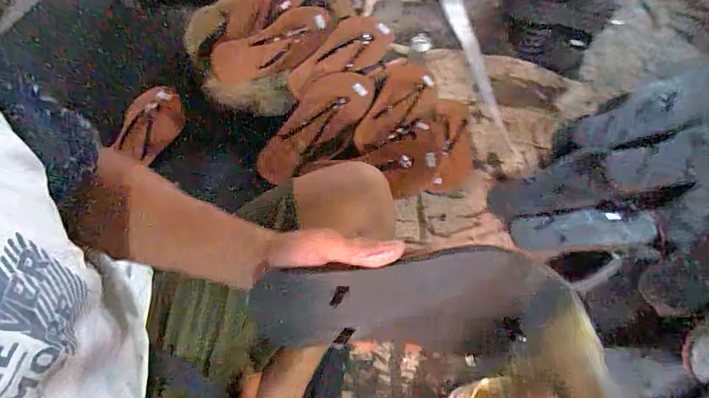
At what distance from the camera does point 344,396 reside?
0.574 m

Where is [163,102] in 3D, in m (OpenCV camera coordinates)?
(-0.365, -0.184, 0.780)

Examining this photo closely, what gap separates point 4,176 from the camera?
0.225 m

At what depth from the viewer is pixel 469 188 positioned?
29.52 inches

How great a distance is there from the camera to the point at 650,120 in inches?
28.81

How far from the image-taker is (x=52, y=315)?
0.248 metres

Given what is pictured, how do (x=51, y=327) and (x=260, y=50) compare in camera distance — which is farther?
(x=260, y=50)

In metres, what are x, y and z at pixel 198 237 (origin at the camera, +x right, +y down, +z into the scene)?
(-0.149, 0.037, 0.387)

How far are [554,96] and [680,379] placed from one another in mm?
554

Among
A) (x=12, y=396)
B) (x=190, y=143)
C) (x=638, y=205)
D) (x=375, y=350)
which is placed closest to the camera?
(x=12, y=396)

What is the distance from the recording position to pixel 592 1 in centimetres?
86.3

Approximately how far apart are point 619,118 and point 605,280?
0.326 metres

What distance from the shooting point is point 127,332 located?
39.2 centimetres

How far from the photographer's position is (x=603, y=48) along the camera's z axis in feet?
3.140

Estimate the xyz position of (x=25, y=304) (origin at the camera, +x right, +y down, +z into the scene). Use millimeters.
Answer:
(-182, 59, 227)

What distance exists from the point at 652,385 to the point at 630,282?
14.6 centimetres

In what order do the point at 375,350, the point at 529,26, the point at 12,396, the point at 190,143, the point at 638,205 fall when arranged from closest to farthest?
the point at 12,396 < the point at 375,350 < the point at 638,205 < the point at 190,143 < the point at 529,26

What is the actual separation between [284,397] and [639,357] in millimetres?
515

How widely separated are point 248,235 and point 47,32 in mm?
651

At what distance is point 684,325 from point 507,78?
565 mm

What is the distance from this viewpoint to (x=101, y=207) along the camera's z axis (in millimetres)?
366

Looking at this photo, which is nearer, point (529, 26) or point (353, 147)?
point (353, 147)

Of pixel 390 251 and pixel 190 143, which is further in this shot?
pixel 190 143
